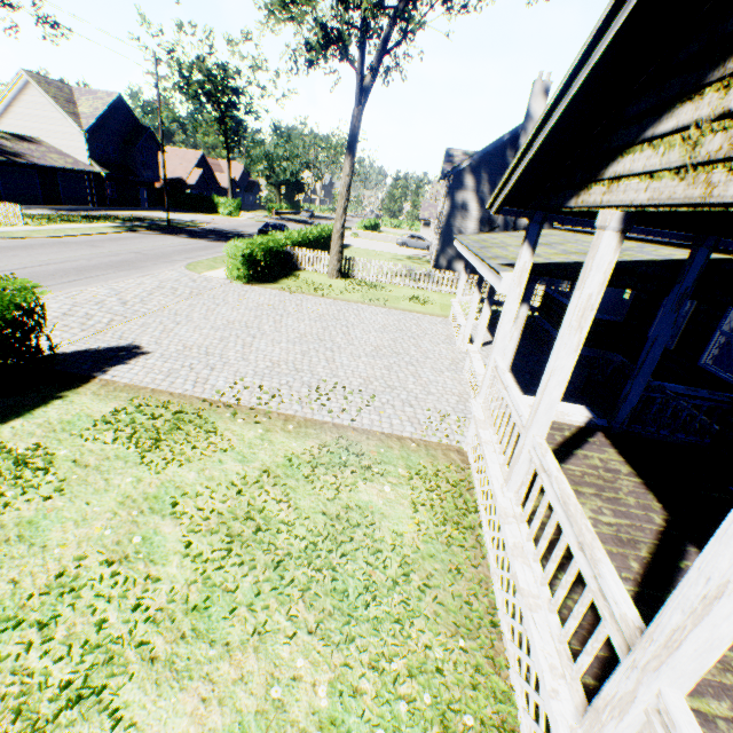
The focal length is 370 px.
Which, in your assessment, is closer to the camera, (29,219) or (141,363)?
(141,363)

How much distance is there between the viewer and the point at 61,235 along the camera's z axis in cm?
2172

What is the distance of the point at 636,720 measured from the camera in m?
2.16

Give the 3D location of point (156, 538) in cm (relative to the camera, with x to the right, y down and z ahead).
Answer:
(-270, 222, 471)

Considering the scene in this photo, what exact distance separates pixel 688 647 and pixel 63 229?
32.0m

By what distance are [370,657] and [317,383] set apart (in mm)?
6147

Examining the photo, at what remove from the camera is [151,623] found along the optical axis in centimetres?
383

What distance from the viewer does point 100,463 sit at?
5773 millimetres

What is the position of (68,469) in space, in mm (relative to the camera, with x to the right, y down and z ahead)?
(-4544, 1561, 5582)

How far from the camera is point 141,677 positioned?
3.41 m

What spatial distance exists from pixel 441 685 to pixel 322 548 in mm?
2000

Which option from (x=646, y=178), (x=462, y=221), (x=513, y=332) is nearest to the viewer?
(x=646, y=178)

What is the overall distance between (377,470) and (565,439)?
3.31m

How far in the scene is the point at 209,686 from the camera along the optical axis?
134 inches

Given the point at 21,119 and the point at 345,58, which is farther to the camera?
the point at 21,119

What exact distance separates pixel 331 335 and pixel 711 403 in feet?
31.7

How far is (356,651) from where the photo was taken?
3848 millimetres

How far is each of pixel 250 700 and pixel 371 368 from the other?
783 cm

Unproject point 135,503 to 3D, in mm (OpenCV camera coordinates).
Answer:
(-3257, 1931, 5172)

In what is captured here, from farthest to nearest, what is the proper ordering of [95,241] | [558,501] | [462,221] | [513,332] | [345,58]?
[462,221] → [95,241] → [345,58] → [513,332] → [558,501]

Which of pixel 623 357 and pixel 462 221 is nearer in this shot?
pixel 623 357

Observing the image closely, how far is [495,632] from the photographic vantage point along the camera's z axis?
4207mm

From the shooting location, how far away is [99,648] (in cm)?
357
